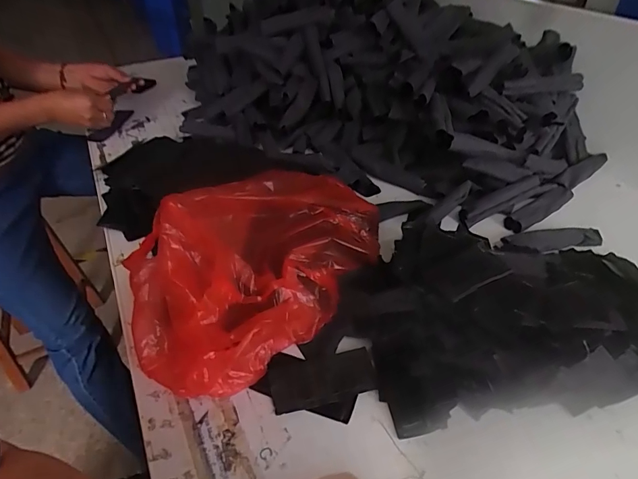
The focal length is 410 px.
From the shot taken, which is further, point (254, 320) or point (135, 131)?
point (135, 131)

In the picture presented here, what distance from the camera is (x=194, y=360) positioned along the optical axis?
40.3 centimetres

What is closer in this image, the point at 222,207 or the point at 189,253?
the point at 189,253

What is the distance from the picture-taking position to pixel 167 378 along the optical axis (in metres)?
0.406

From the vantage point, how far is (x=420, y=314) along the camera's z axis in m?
0.451

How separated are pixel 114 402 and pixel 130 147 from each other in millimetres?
655

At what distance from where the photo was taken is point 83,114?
0.861 meters

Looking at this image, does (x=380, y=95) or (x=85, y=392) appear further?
(x=85, y=392)

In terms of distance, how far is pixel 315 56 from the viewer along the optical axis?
0.860 meters

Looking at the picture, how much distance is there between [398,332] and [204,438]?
0.763 feet

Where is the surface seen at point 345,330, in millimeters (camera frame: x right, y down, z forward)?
(32, 109, 483)

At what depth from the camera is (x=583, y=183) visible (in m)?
0.752

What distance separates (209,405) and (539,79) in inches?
28.69

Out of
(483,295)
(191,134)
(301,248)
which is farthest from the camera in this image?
(191,134)

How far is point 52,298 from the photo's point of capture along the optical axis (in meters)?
0.939

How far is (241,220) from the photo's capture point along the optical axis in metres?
0.544

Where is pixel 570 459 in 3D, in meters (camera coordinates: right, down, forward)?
(0.239, 0.209, 0.388)

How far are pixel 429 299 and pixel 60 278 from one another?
873mm

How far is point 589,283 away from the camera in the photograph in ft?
1.661

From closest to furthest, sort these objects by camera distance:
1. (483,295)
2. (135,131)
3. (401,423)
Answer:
(401,423) → (483,295) → (135,131)

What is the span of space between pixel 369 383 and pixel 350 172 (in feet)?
1.533

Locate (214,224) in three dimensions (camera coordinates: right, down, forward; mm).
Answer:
(-133, -18, 515)

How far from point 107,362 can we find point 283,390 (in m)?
0.790
